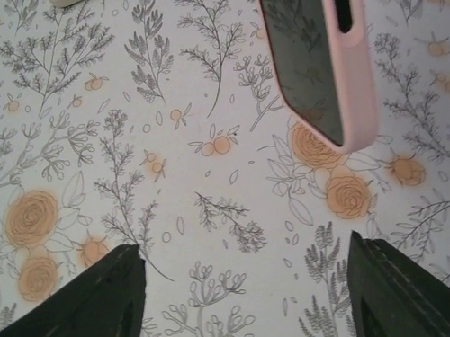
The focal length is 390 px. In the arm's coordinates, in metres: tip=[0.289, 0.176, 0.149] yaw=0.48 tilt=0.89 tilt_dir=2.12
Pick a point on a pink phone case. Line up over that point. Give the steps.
Pink phone case: pixel (348, 79)
Going straight down, the gripper lands at: (279, 290)
Error right in the picture ≈ 0.028 m
Error up in the picture ≈ 0.052 m
Picture right, in the arm's axes = (cos(yaw), sin(yaw)) = (cos(0.48), sin(0.48)) = (0.887, 0.462)
Picture up, in the arm's axes = (-sin(yaw), cos(yaw)) = (-0.462, 0.887)
Move = error right * picture right + error up * picture up = 0.028 * (0.887, 0.462) + 0.052 * (-0.462, 0.887) = (0.001, 0.059) m
New position = tip + move = (0.289, 0.176) + (0.001, 0.059) = (0.290, 0.235) m
Length of the move = sqrt(0.001^2 + 0.059^2) = 0.059 m
Lined up to begin with (within 0.02 m)? 0.059 >= 0.02, so no
